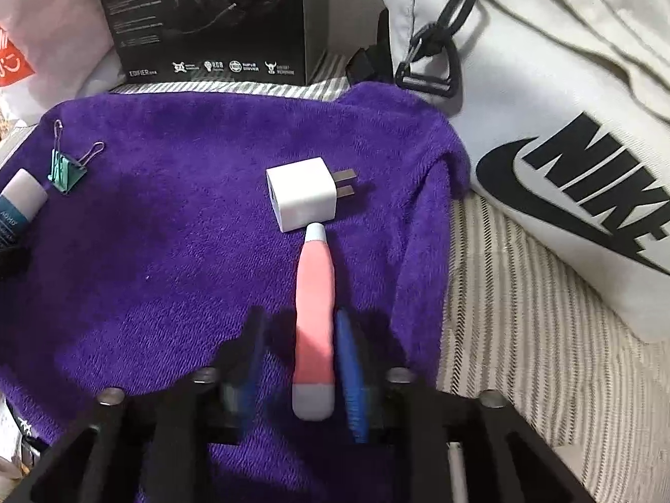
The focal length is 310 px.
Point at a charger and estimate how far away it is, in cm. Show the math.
Location: (302, 190)
Endpoints: (306, 160), (322, 222)
Apparent size = sqrt((322 - 306)^2 + (222 - 160)^2) = 64 px
Physical size ≈ 3.2 cm
Depth = focal length * physical size / apparent size = 310 * 3.2 / 64 = 15.5 cm
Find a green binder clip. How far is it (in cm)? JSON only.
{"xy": [66, 174], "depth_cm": 18.0}
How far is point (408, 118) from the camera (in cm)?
15.4
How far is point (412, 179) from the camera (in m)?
0.148
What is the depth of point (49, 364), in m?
0.118
